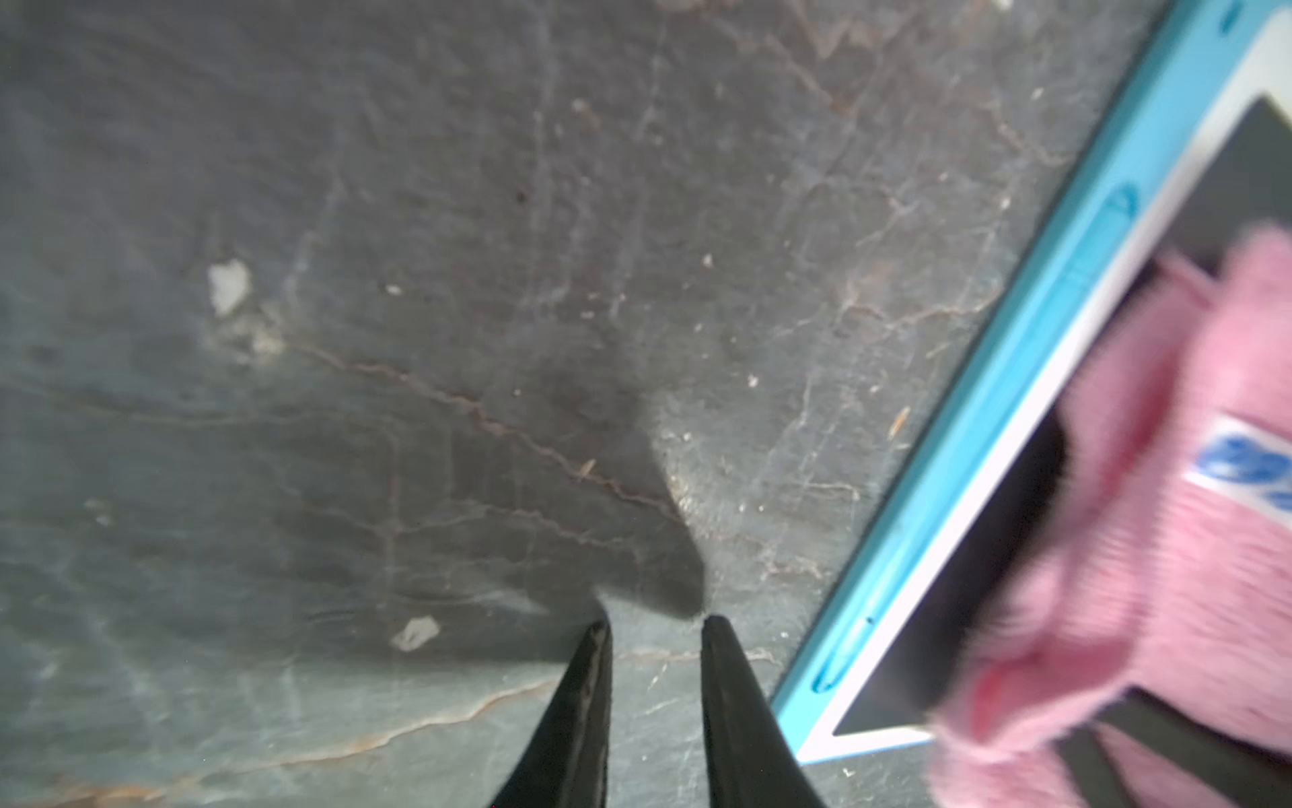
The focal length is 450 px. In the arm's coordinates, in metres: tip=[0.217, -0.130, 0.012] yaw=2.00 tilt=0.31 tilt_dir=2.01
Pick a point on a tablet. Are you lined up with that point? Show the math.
Tablet: pixel (904, 621)
Going straight down, the gripper lands at: (644, 637)
Gap right in the picture ≈ 0.071 m
Gap up in the picture ≈ -0.017 m, after correcting for the viewing angle (in raw pixels, the point is above the landing spot)
Picture right, in the arm's axes = (cos(yaw), sin(yaw)) = (cos(2.00), sin(2.00)) = (-0.416, 0.909)
Picture up, in the arm's axes = (-sin(yaw), cos(yaw)) = (-0.909, -0.416)
Move = gap right × picture right + gap up × picture up = 0.071 × (-0.416, 0.909) + (-0.017) × (-0.909, -0.416) = (-0.014, 0.072) m
Target = tip + move = (0.217, -0.130) + (-0.014, 0.072) = (0.203, -0.058) m
Distance to move = √((-0.014)² + 0.072²) = 0.073 m
Lined up (within 0.02 m)? 0.073 ≥ 0.02, so no
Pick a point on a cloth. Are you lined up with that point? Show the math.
Cloth: pixel (1146, 596)
Going straight down, the gripper lands at: (644, 637)
Gap right in the picture ≈ 0.110 m
Gap up in the picture ≈ 0.003 m
Picture right, in the arm's axes = (cos(yaw), sin(yaw)) = (cos(2.00), sin(2.00)) = (-0.416, 0.909)
Picture up, in the arm's axes = (-sin(yaw), cos(yaw)) = (-0.909, -0.416)
Move = gap right × picture right + gap up × picture up = 0.110 × (-0.416, 0.909) + 0.003 × (-0.909, -0.416) = (-0.048, 0.099) m
Target = tip + move = (0.217, -0.130) + (-0.048, 0.099) = (0.169, -0.031) m
Distance to move = √((-0.048)² + 0.099²) = 0.110 m
Lined up (within 0.02 m)? 0.110 ≥ 0.02, so no
